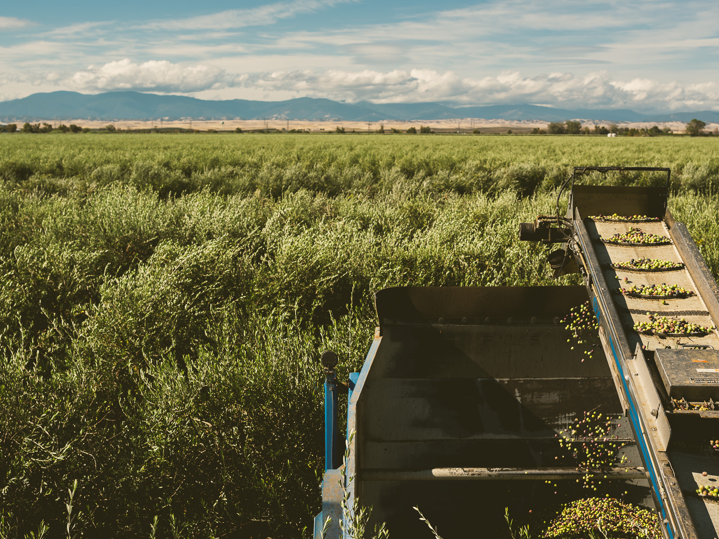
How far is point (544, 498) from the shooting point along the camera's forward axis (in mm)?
3804

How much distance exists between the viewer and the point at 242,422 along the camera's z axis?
11.4ft

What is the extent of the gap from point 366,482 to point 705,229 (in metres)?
7.30

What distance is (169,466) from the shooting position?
123 inches

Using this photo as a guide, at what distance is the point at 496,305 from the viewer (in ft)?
13.3

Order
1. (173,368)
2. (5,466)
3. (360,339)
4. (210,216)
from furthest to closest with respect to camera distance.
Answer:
(210,216)
(360,339)
(173,368)
(5,466)

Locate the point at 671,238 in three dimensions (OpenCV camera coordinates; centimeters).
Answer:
(250, -25, 362)

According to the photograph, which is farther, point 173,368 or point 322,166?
point 322,166

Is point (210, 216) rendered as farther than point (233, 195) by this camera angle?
No

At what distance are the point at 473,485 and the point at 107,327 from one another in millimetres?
3675

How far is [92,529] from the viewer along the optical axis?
111 inches

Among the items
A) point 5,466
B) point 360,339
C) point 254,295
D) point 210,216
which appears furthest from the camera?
point 210,216

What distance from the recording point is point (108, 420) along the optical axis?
3.25m

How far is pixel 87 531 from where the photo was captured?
280 cm

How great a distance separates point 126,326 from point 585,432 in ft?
14.6

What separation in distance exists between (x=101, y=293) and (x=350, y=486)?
3.73 metres

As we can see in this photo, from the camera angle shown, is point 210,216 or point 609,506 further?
point 210,216

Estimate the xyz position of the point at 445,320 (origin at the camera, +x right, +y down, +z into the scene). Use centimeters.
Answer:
(78, 46, 411)

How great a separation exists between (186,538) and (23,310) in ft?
12.7

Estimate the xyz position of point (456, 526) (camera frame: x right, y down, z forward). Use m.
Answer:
(0.79, 2.09, 3.68)

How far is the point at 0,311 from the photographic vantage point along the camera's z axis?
15.4ft

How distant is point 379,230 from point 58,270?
489 centimetres

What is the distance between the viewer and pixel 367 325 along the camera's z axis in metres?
4.84
